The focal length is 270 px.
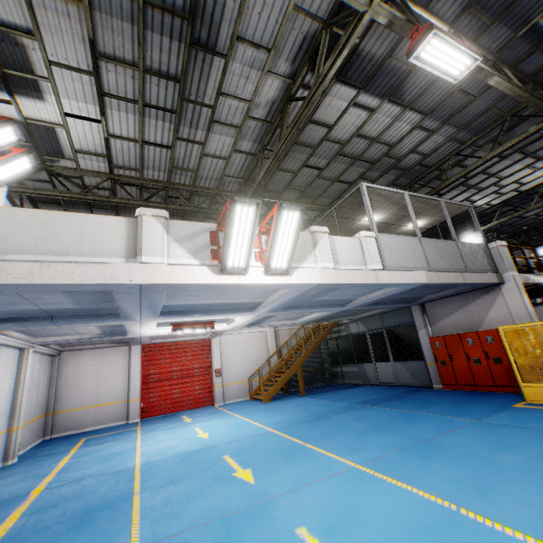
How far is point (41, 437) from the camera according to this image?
38.9 ft

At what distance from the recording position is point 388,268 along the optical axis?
312 inches

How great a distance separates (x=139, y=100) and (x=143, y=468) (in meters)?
9.47

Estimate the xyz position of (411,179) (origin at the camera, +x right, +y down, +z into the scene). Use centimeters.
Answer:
(647, -424, 1251)

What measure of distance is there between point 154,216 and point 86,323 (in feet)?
14.9

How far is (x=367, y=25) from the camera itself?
20.4 ft

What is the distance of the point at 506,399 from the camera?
8.80 meters

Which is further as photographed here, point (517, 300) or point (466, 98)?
point (517, 300)

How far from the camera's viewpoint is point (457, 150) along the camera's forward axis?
35.4 feet

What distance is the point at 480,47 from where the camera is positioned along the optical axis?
6910 mm

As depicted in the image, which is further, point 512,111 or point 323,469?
point 512,111

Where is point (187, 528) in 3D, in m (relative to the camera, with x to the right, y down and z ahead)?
(-1.24, 3.78, 4.00)

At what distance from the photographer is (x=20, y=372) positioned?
9.49 meters

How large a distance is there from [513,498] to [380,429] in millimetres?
3899

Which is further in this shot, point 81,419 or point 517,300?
point 81,419

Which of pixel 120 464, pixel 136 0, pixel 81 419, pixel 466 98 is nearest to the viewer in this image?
pixel 136 0

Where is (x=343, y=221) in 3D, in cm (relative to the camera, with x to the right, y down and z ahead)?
(292, -205, 1105)

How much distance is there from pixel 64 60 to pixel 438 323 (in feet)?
51.7

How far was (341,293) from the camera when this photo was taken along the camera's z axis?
9195mm

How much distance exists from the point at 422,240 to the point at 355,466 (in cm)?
698

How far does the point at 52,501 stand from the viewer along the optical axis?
5523 millimetres

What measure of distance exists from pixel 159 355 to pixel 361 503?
13726mm

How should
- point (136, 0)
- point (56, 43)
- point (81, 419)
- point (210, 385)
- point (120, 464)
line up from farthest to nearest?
1. point (210, 385)
2. point (81, 419)
3. point (120, 464)
4. point (56, 43)
5. point (136, 0)
